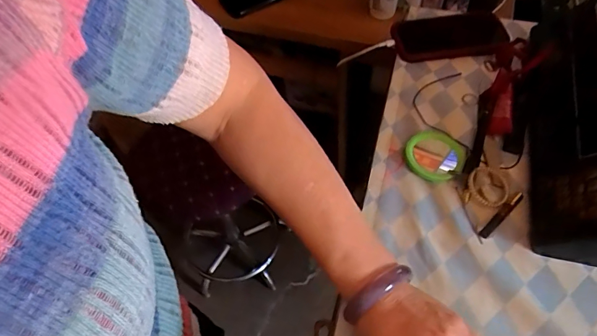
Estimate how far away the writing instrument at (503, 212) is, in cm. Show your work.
Opposite edges: (521, 192), (480, 238)
Physical size ≈ 6.4 cm
Size in pixels = √((521 - 480)² + (238 - 192)²) = 62 px
Focal length ≈ 420 px
Depth = focal length · physical size / size in pixels = 420 · 6.4 / 62 = 43.4 cm
